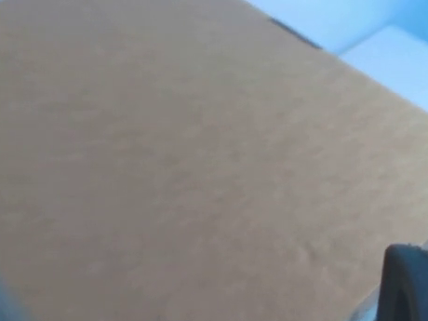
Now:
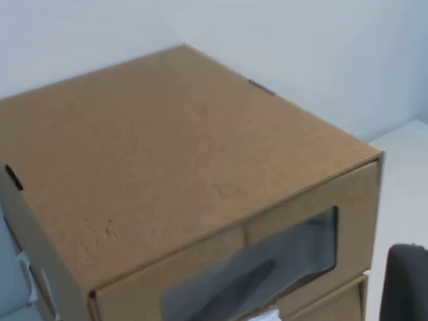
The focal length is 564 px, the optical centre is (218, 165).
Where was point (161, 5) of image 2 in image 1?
out of view
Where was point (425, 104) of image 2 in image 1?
[402, 4]
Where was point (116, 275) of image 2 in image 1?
out of view
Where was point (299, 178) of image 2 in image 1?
[419, 218]
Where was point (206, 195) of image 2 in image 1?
[287, 257]
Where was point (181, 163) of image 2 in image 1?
[226, 185]
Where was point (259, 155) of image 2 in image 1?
[342, 171]
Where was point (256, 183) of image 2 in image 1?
[358, 230]
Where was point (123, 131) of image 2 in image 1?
[109, 115]
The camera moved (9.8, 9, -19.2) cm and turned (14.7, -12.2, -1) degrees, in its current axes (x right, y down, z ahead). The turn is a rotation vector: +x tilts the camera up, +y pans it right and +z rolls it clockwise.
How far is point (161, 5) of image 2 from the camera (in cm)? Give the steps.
In image 1: out of view, so can't triangulate
Estimated depth: about 67.1 cm
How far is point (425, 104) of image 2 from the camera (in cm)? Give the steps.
In image 1: (402, 4)
Lens distortion: small
Without the rotation = (402, 4) rotated by (-14.7, 12.2, 1) degrees = (538, 150)
Shift in x = 538 - 425 = 113 px
Pixels from centre = 538 - 218 = 320 px
Depth = (focal length * move right - pixels from centre * move ahead) / shift = (564 * 9.8 - 320 * (-19.2)) / 113 = (5527.2 - (-6144)) / 113 = 11671.2 / 113 = 103.3 cm
